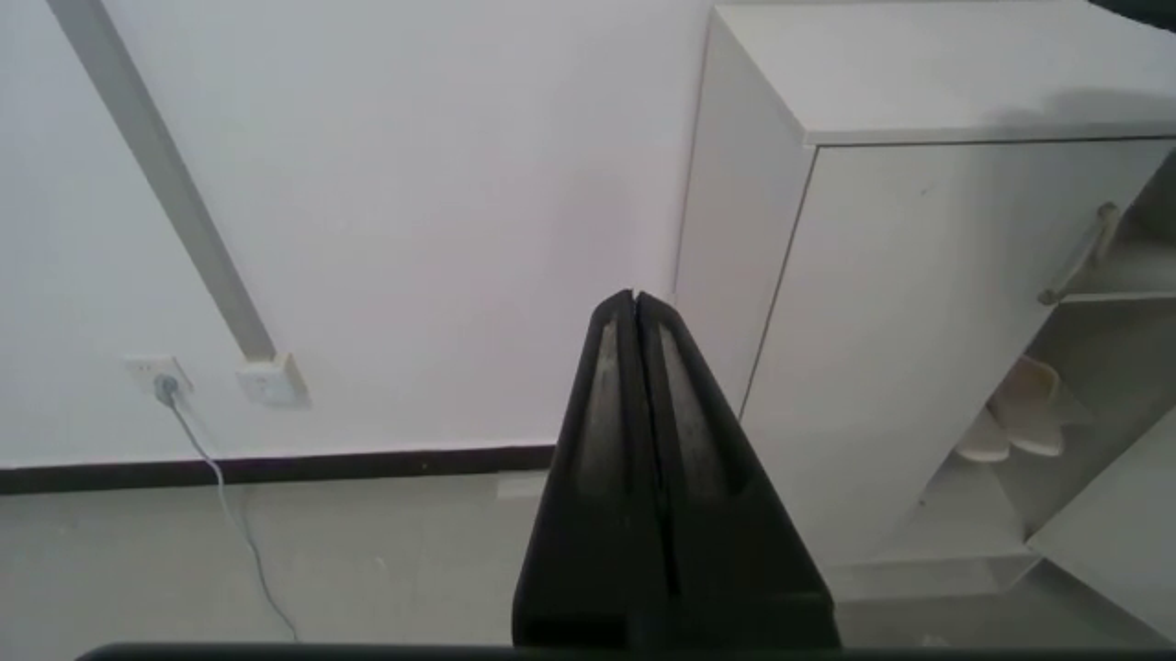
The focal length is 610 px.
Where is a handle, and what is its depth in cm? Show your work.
Pixel: (1092, 250)
Endpoints: (1052, 304), (1118, 209)
Size in the image = √((1118 − 1052)² + (304 − 209)²) = 116 px
Actual size ≈ 9.2 cm
Distance from the camera = focal length × actual size / size in the image = 610 × 9.2 / 116 = 48.4 cm
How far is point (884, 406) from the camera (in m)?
0.63
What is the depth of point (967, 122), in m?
0.41
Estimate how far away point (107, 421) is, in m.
1.06
